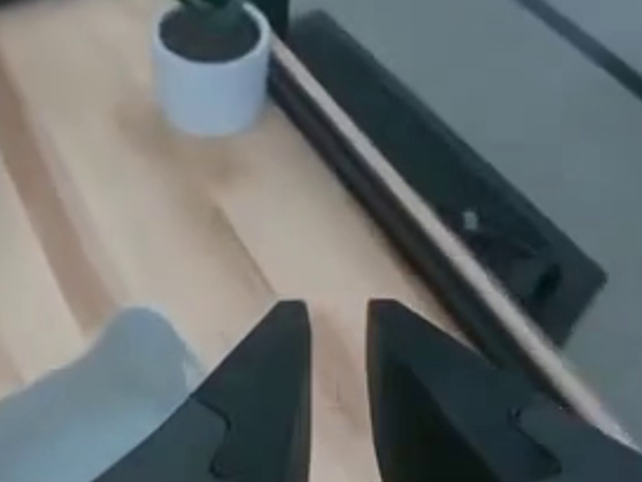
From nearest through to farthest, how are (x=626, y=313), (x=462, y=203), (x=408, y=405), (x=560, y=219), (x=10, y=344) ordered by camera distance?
1. (x=408, y=405)
2. (x=10, y=344)
3. (x=462, y=203)
4. (x=626, y=313)
5. (x=560, y=219)

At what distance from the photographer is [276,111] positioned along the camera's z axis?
65.1 cm

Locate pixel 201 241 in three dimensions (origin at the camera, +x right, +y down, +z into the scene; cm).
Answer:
(-8.9, -0.1, 56.0)

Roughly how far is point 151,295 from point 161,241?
1.87 inches

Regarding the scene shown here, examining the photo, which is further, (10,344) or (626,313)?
(626,313)

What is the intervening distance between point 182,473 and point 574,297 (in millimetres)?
940

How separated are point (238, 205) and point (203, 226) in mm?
33

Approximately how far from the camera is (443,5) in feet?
7.689

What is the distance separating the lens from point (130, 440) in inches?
17.62

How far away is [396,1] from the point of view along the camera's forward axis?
2.339m

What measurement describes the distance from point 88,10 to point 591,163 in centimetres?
156.1

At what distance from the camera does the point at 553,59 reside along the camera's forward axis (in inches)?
87.78

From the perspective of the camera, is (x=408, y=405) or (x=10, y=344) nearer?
(x=408, y=405)

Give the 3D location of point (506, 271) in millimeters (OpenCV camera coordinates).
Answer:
(215, 34, 918)

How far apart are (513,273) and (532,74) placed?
141.5 centimetres

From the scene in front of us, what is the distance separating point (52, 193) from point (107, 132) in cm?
7.5

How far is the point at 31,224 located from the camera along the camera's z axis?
0.551 meters

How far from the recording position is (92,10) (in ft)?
2.336

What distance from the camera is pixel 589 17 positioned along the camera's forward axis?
7.814 ft

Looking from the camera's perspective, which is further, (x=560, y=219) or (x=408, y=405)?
(x=560, y=219)

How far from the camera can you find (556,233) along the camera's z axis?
3.126ft

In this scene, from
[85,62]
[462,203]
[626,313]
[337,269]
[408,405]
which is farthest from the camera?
[626,313]

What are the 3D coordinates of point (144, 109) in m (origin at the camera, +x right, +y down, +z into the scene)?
(-0.151, -0.113, 0.637)
